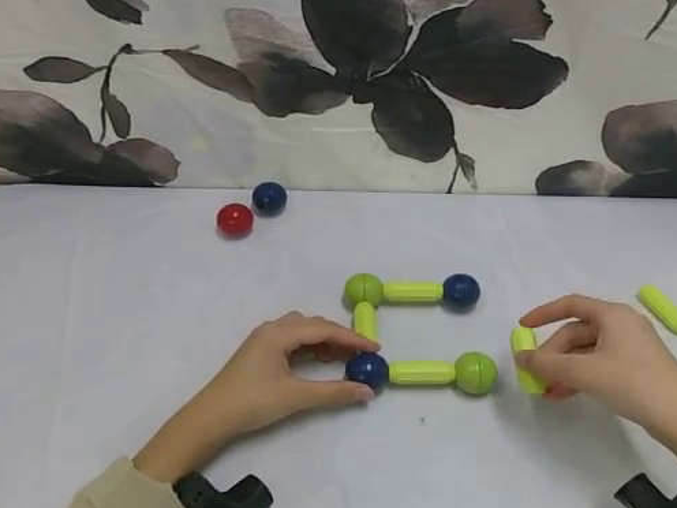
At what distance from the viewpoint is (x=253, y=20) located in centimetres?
52.5

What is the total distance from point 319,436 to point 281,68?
1.107ft

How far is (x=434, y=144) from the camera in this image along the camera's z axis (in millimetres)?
639

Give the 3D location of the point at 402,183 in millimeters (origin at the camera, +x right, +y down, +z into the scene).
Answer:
(67, -82, 686)

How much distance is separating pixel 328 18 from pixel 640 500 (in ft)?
1.463

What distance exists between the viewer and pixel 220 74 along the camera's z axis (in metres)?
0.580

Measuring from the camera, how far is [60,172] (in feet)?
2.255

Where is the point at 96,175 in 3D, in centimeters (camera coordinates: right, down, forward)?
(-25.1, -9.2, 69.7)

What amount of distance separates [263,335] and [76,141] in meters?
0.313

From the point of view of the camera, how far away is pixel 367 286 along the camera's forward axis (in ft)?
1.890

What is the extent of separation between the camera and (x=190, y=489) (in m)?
0.453

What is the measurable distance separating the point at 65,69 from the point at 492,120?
0.393 metres

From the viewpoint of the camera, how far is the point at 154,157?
2.203ft

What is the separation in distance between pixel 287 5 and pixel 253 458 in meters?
0.385

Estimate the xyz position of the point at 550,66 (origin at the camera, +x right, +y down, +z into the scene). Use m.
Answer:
(0.185, -0.182, 0.557)

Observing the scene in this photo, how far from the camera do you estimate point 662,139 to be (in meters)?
0.618

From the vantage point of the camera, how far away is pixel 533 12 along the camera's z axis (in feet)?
1.681

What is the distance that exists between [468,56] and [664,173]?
10.56 inches
